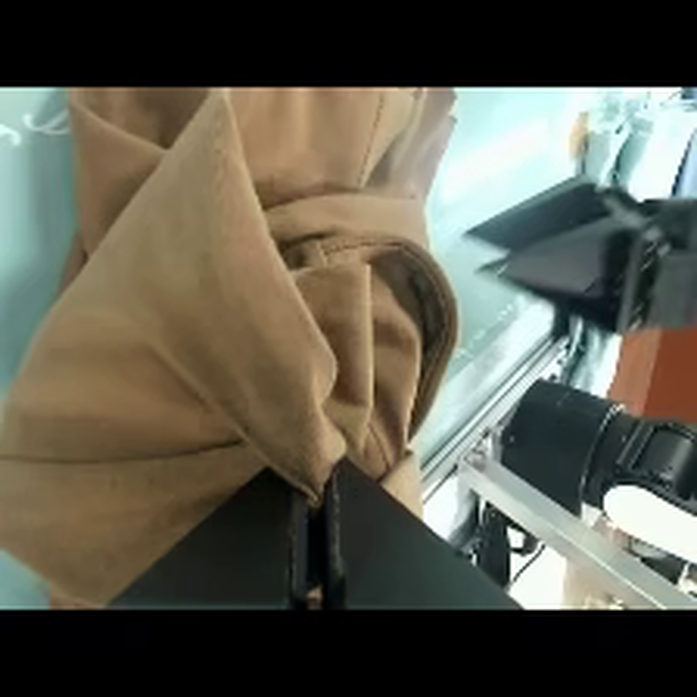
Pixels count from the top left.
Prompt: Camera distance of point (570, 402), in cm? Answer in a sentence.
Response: In this image, the depth of point (570, 402) is roughly 61.7 centimetres.

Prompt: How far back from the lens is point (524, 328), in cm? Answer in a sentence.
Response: In camera coordinates, point (524, 328) has a depth of 63.7 centimetres.

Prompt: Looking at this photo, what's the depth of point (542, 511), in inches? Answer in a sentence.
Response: From the lens, point (542, 511) is about 22.0 inches away.

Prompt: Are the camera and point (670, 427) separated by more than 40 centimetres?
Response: yes

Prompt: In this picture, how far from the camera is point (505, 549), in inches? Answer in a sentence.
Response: From the viewpoint of this photo, point (505, 549) is 25.3 inches away.

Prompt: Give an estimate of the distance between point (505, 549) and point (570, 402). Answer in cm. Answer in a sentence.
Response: The actual distance between point (505, 549) and point (570, 402) is close to 13.8 centimetres.

